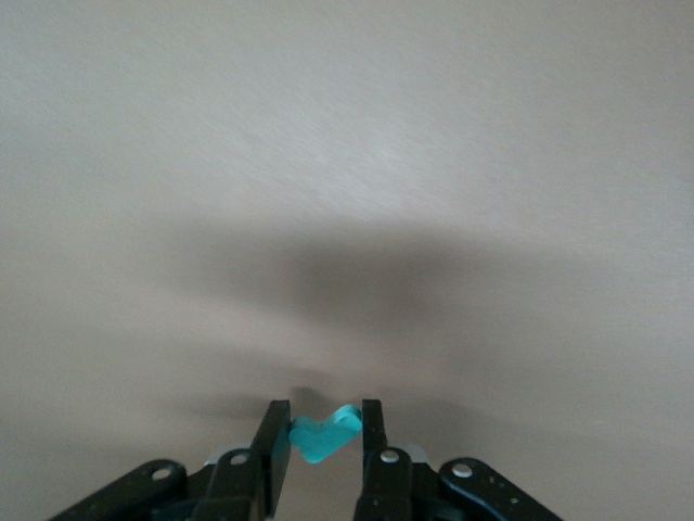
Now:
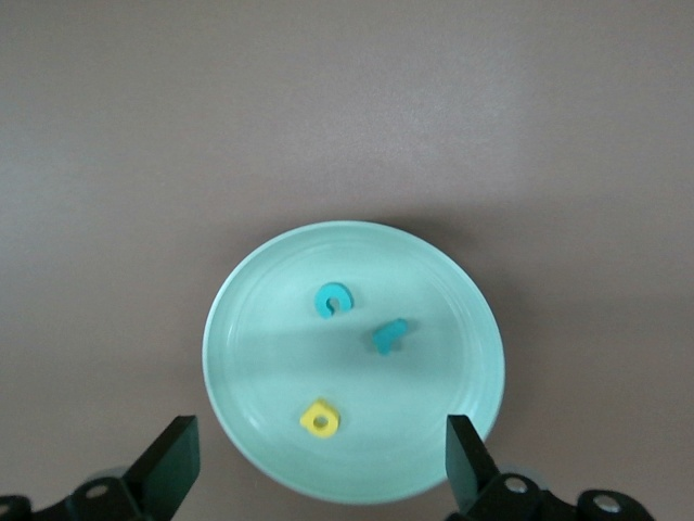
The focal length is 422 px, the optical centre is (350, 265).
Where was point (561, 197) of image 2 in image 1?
[6, 194]
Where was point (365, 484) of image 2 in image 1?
out of view
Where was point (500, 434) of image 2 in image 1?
out of view
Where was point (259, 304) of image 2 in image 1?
out of view
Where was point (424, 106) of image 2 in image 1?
out of view
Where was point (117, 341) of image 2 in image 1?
out of view
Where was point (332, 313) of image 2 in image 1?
out of view
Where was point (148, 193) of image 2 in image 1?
out of view
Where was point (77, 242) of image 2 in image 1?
out of view
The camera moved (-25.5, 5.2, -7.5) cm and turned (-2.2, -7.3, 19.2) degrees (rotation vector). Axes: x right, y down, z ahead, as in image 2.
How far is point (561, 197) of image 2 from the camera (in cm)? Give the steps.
Same point in image 1: (6, 194)
Lens distortion: small
With the camera's turn undone = (6, 194) rotated by (2.2, 7.3, -19.2) degrees = (80, 283)
Disparity in x = 80 - 561 = -481 px
Pixels from centre = 80 - 350 = -270 px
Depth = (focal length * move right - pixels from centre * move ahead) / disparity = (422 * (-25.5) - (-270) * (-7.5)) / (-481) = (-10761 - 2025) / (-481) = -12786 / (-481) = 26.6 cm
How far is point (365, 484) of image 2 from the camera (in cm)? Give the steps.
Same point in image 1: out of view, so can't triangulate
Depth by eye: about 29.6 cm
